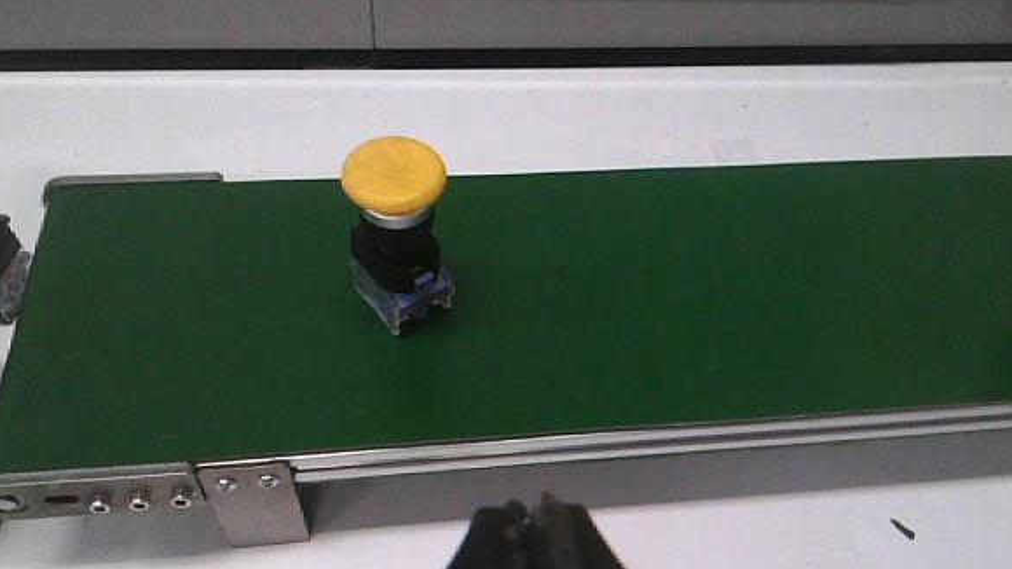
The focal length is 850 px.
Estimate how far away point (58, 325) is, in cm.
34.8
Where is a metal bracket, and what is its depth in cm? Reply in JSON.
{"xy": [253, 496], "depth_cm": 33.7}
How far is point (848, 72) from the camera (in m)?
0.606
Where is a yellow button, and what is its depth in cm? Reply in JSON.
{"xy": [393, 177], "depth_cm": 30.2}
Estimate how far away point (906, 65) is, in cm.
61.5
